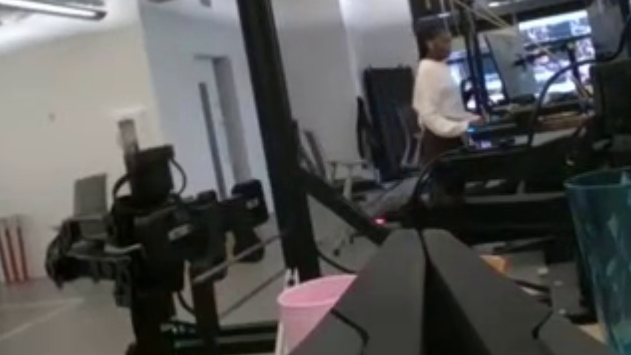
Compared to the point at (146, 268), how much farther from the lens is the point at (242, 118)?
a) 10.50 m
b) 4.67 m
c) 15.74 m
d) 7.00 m
b
As seen in the photo, which lies farther from the camera: the point at (62, 76) or the point at (324, 226)?
a) the point at (62, 76)
b) the point at (324, 226)
a
If I drew a straight line from the point at (36, 78) to the point at (466, 160), how long would it be?
a) 2.50 m
b) 1.26 m
c) 5.00 m
d) 0.63 m
c
How far away from the viewer does the point at (466, 160) sit?
a) 0.83 m
b) 0.48 m
a
